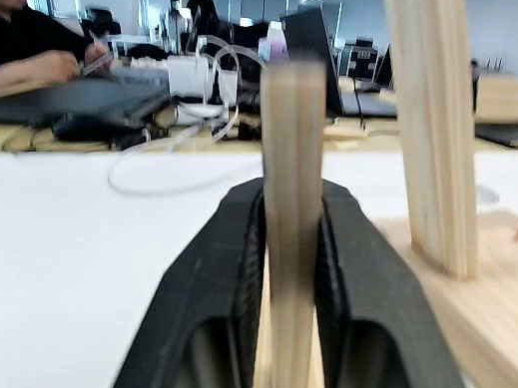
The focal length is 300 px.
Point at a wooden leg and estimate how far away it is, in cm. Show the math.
Position in the image: (294, 129)
Edges: (266, 233), (316, 233)
Size in the image = 316 − 266 = 50 px
Physical size ≈ 1.2 cm
Depth = focal length × physical size / size in the image = 300 × 1.2 / 50 = 7.2 cm
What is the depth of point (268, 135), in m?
0.067
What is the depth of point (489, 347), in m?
0.135
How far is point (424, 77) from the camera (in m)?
0.142
